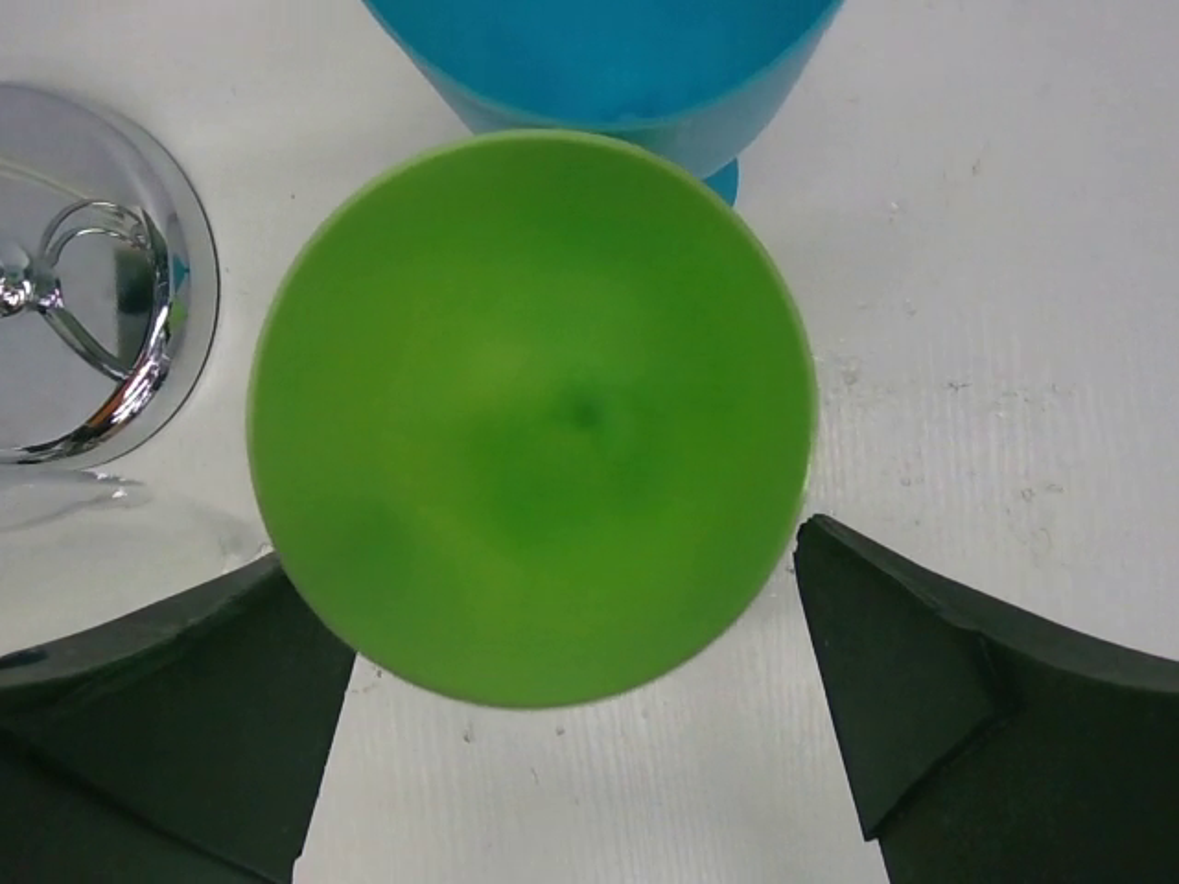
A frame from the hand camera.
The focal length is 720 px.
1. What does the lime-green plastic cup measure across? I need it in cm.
~8.4 centimeters
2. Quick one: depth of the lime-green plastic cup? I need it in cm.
~14.6 centimeters
